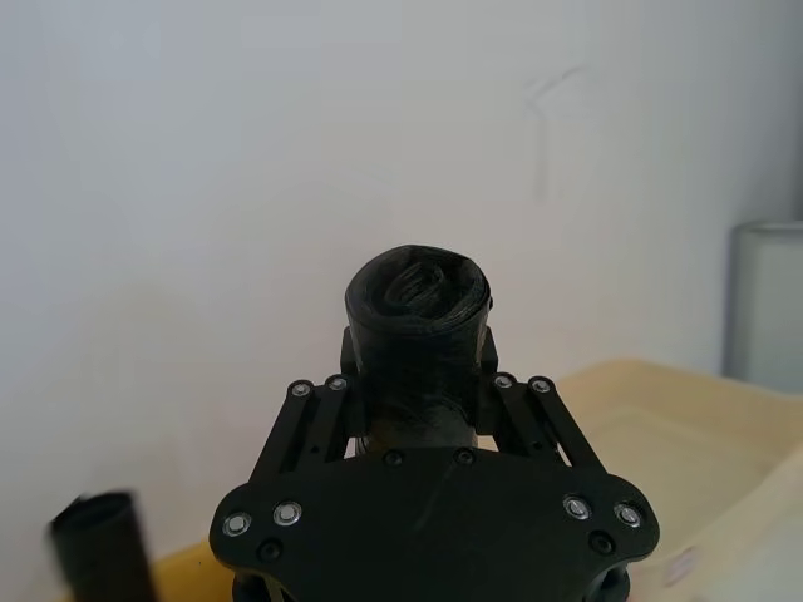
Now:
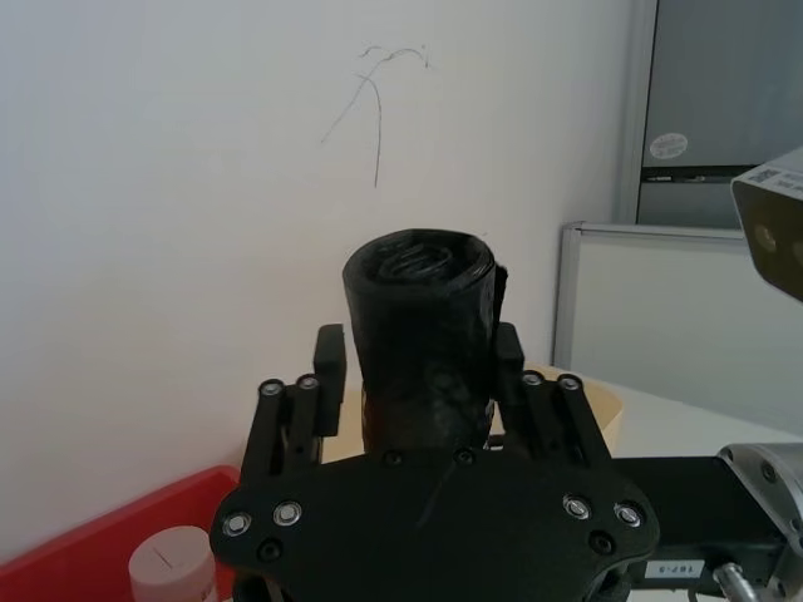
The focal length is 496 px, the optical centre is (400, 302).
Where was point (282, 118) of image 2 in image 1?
[453, 158]
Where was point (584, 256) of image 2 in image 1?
[764, 258]
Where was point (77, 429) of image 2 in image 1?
hidden
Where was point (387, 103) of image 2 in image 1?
[544, 129]
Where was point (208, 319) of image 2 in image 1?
hidden
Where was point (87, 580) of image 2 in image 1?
hidden
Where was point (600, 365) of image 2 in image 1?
[789, 378]
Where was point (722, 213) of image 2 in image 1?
out of view
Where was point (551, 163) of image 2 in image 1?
[718, 161]
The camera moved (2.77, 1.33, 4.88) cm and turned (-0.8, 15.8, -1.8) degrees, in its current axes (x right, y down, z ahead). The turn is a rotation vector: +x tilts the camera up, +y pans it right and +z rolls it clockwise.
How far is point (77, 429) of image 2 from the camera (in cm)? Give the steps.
Match in image 1: hidden, so can't triangulate
Depth ≈ 35.2 cm
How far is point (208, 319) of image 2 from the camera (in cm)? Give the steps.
Match in image 1: hidden, so can't triangulate
Depth ≈ 42.7 cm
